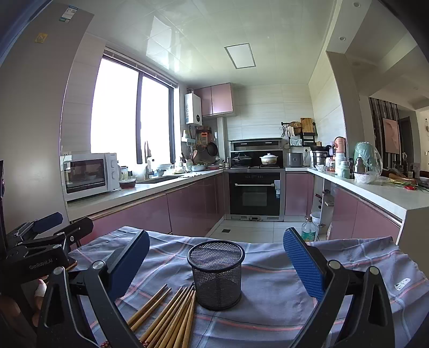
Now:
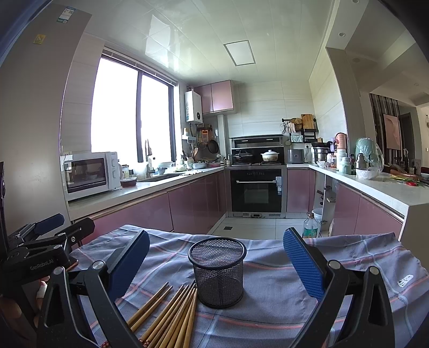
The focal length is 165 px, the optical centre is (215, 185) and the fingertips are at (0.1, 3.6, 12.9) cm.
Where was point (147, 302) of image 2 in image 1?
[146, 303]
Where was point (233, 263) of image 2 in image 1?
[232, 265]
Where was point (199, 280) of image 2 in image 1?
[197, 283]
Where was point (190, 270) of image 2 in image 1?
[189, 273]
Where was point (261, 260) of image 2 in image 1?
[259, 263]
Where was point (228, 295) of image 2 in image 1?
[226, 298]
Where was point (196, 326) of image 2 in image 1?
[194, 327]
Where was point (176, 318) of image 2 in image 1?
[175, 320]
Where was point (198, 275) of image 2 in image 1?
[196, 277]
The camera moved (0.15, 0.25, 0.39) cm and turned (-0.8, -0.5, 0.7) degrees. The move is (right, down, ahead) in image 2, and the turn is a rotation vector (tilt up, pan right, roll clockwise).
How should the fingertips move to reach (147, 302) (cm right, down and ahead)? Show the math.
Match in image 1: (146, 303)
Lens distortion: too large to triangulate
Depth ~ 21.8 cm
Right of the camera ~ -12.0 cm
Down from the camera ~ 20.6 cm
From the fingertips = (right, down, depth) - fingertips = (-12.0, 20.6, 21.8) - (0.1, 3.6, 12.9) = (-12.1, 17.0, 8.9) cm
If I closed now, would that point be between the fingertips? no
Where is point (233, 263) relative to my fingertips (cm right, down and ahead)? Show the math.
Match in image 1: (232, 265)
Lens distortion: small
With the camera's turn undone = (232, 265) rotated by (0.8, 0.5, -0.7) degrees = (234, 262)
Shift in x = 234 - 233 = 1 px, too small to triangulate
Depth ~ 20.3 cm
Right of the camera ~ 2.4 cm
Down from the camera ~ 10.4 cm
From the fingertips = (right, down, depth) - fingertips = (2.4, 10.4, 20.3) - (0.1, 3.6, 12.9) = (2.3, 6.8, 7.4) cm
If I closed now, would that point be between the fingertips? no
